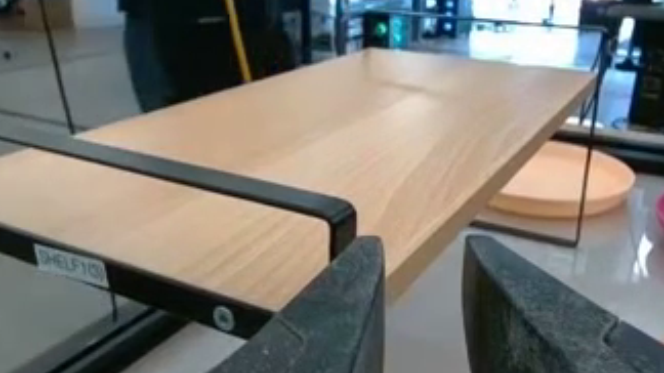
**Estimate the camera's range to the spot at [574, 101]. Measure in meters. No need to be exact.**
roughly 0.42 meters

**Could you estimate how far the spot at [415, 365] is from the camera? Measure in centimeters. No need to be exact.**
roughly 39 centimeters

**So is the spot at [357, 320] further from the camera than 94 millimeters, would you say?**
no

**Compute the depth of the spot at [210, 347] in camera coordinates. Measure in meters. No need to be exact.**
roughly 0.42 meters

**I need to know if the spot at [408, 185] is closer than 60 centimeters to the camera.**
yes

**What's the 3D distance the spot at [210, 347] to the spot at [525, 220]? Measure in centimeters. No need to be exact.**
roughly 30 centimeters

